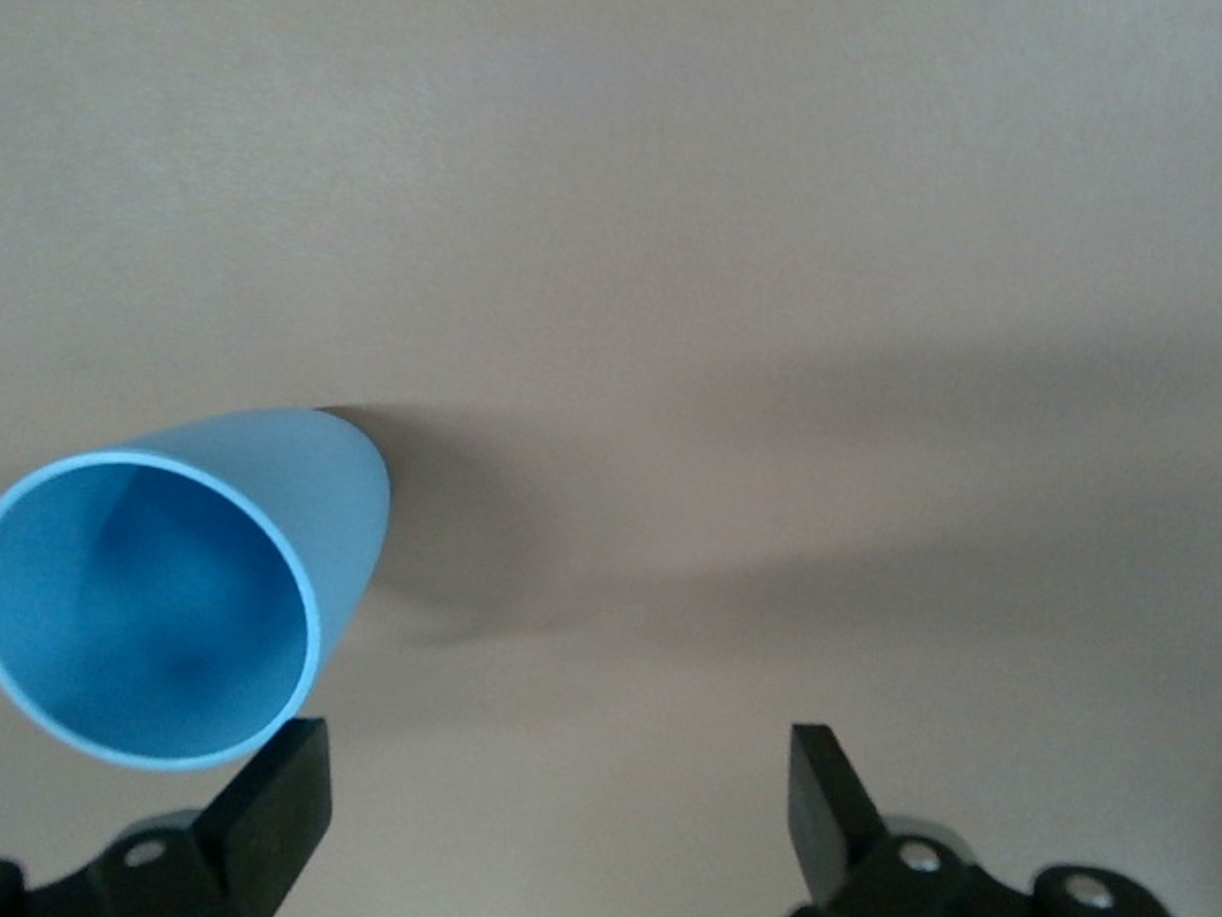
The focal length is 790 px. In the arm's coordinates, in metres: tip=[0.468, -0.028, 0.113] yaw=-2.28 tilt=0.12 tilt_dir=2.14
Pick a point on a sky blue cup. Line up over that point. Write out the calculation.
Sky blue cup: at (170, 579)
Where the gripper would land: (596, 545)
Gap right in the picture ≈ -0.127 m
Gap up in the picture ≈ 0.007 m, ignoring height (the point only appears below the landing spot because of the viewpoint)
Picture right, in the arm's axes = (cos(yaw), sin(yaw)) = (cos(-2.28), sin(-2.28)) = (-0.651, -0.759)
Picture up, in the arm's axes = (-sin(yaw), cos(yaw)) = (0.759, -0.651)
Move = gap right × picture right + gap up × picture up = -0.127 × (-0.651, -0.759) + 0.007 × (0.759, -0.651) = (0.088, 0.092) m
Target = tip + move = (0.468, -0.028) + (0.088, 0.092) = (0.556, 0.064) m
Distance to move = √(0.088² + 0.092²) = 0.127 m
Lined up to begin with (within 0.02 m)? 0.127 ≥ 0.02, so no
